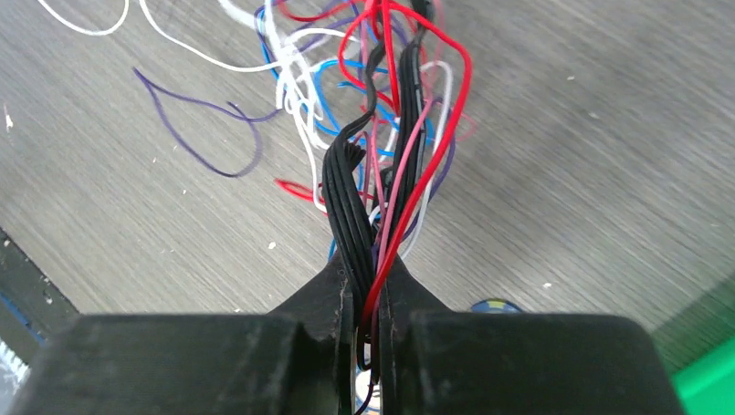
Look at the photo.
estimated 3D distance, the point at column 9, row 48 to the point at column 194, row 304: 10.4 in
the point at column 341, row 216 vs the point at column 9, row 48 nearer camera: the point at column 341, row 216
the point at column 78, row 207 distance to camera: 13.2 in
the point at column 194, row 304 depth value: 12.1 in
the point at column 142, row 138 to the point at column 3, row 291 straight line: 9.8 in
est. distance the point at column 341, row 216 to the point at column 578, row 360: 3.1 in
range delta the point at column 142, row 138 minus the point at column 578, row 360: 10.4 in
